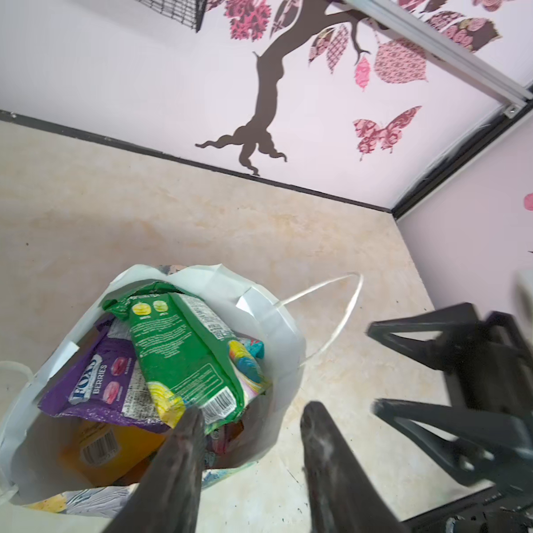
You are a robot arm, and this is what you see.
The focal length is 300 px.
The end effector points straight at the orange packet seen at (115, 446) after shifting thirteen centimetres to the left and twenty centimetres down.
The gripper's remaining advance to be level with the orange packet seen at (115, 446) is twelve centimetres.
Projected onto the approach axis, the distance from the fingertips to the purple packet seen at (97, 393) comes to eleven centimetres.
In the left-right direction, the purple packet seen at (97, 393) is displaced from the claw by thirteen centimetres to the left.
